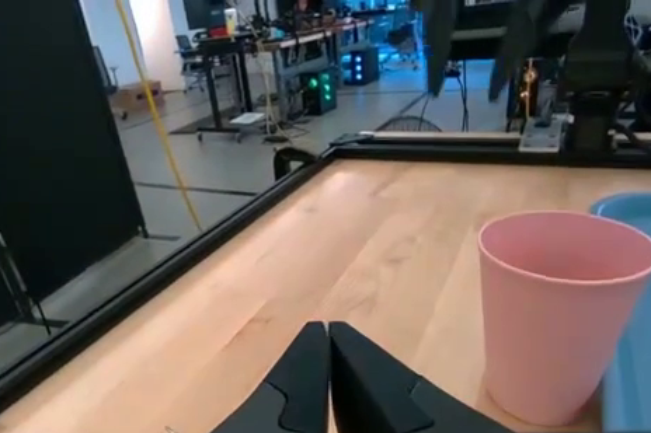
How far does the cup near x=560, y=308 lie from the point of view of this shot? 21.4 cm
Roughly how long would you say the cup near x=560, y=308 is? 11.9 cm
